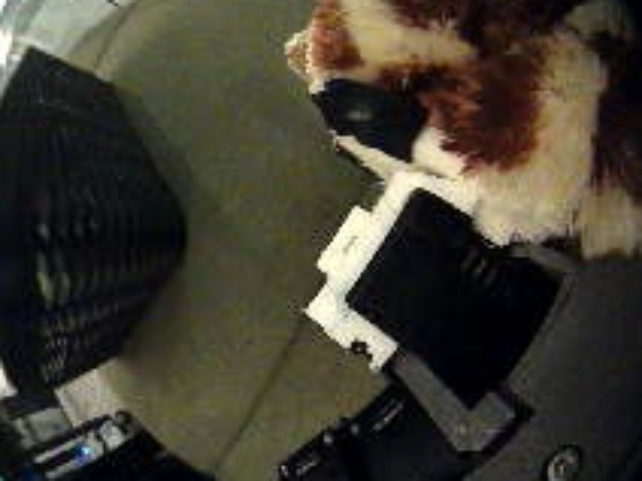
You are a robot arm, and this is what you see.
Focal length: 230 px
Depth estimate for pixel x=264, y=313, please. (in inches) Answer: Approx. 6.2 inches
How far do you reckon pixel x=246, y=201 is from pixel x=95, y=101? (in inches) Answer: Approx. 8.3 inches
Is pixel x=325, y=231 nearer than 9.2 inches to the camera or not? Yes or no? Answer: Yes
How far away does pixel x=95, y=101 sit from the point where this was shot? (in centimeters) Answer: Approx. 13.8 centimeters
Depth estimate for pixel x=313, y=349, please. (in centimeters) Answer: Approx. 15.1 centimeters
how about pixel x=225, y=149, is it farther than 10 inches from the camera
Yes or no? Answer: No
